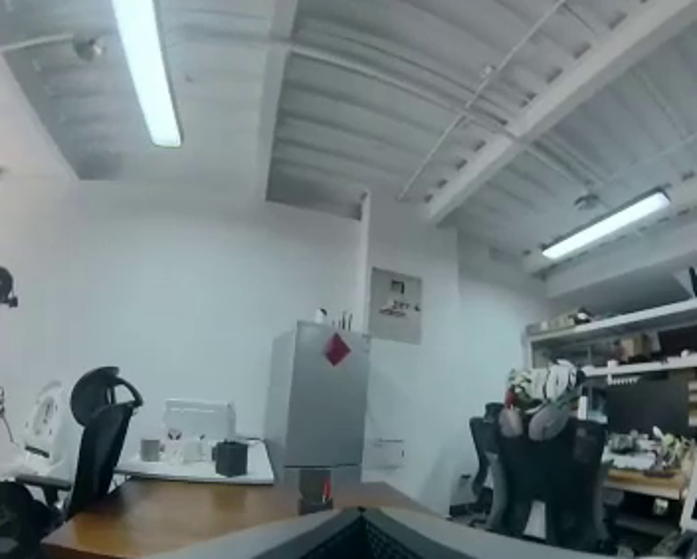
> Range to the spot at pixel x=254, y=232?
I'd say 2.52 m.
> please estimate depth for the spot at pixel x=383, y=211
The spot at pixel x=383, y=211 sits about 2.83 m away.
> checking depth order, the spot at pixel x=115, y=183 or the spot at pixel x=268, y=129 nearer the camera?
The nearer one is the spot at pixel x=268, y=129.
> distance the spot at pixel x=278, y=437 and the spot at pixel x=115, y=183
Roughly 2.49 m in a straight line.
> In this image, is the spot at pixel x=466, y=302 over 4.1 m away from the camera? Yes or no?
No
